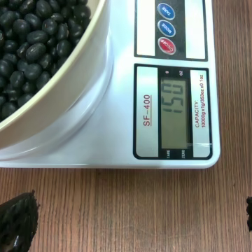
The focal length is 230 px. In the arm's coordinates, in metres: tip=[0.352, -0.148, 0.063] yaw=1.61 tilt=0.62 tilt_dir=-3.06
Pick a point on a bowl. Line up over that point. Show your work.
Bowl: pixel (56, 105)
Going straight down, the gripper lands at: (149, 187)
Error right in the picture ≈ -0.033 m
Error up in the picture ≈ 0.040 m
Picture right, in the arm's axes = (cos(yaw), sin(yaw)) = (cos(1.61), sin(1.61)) = (-0.039, 0.999)
Picture up, in the arm's axes = (-sin(yaw), cos(yaw)) = (-0.999, -0.039)
Move = error right · picture right + error up · picture up = -0.033 · (-0.039, 0.999) + 0.040 · (-0.999, -0.039) = (-0.039, -0.035) m
Target = tip + move = (0.352, -0.148) + (-0.039, -0.035) = (0.313, -0.183) m
Distance to move = √((-0.039)² + (-0.035)²) = 0.052 m
Lined up already (within 0.02 m)? 0.052 ≥ 0.02, so no
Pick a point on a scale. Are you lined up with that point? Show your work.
Scale: pixel (176, 77)
Going straight down, the gripper lands at: (149, 187)
Error right in the picture ≈ 0.019 m
Error up in the picture ≈ 0.080 m
Picture right, in the arm's axes = (cos(yaw), sin(yaw)) = (cos(1.61), sin(1.61)) = (-0.039, 0.999)
Picture up, in the arm's axes = (-sin(yaw), cos(yaw)) = (-0.999, -0.039)
Move = error right · picture right + error up · picture up = 0.019 · (-0.039, 0.999) + 0.080 · (-0.999, -0.039) = (-0.081, 0.016) m
Target = tip + move = (0.352, -0.148) + (-0.081, 0.016) = (0.271, -0.132) m
Distance to move = √((-0.081)² + 0.016²) = 0.083 m
Lined up (within 0.02 m)? 0.083 ≥ 0.02, so no
